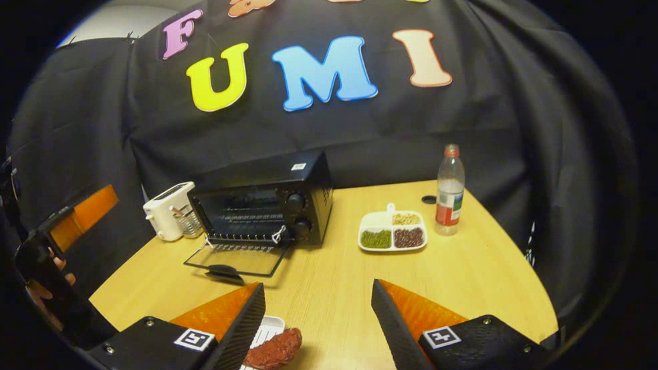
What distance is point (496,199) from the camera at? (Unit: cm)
64.3
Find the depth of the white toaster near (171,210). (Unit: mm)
585
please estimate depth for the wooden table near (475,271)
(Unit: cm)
29.7
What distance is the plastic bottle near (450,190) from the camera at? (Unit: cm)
38.6
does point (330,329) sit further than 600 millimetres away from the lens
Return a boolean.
False
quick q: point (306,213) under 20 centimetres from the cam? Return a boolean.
False
